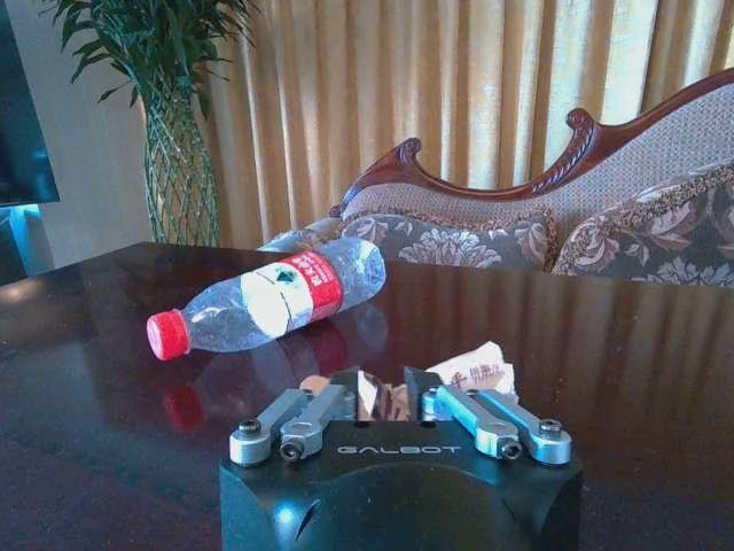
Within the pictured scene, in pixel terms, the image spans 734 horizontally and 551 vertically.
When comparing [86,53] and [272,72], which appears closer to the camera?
[86,53]

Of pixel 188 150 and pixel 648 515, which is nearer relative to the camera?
pixel 648 515

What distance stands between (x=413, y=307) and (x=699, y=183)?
114.8 cm

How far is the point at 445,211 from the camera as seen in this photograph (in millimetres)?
1589

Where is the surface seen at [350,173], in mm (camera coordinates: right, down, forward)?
(-66, -551, 2384)

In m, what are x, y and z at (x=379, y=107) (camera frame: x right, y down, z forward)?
(0.079, -0.836, 2.198)

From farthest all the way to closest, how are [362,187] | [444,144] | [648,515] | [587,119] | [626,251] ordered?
[444,144]
[362,187]
[587,119]
[626,251]
[648,515]

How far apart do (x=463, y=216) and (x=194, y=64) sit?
4.322 ft

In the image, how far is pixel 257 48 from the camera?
233.9 centimetres

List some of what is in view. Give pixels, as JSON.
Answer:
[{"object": "crumpled paper wad", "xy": [477, 371]}]

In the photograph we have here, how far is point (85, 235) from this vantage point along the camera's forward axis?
2.417m

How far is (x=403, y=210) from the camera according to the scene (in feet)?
5.073

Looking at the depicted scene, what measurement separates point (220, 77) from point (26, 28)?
853 mm

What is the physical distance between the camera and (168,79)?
5.893 feet

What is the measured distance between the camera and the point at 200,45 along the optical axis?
1.772 m

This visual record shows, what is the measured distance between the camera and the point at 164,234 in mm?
1977

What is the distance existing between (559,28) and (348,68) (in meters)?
0.950

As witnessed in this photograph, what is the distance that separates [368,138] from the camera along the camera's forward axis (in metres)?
2.270
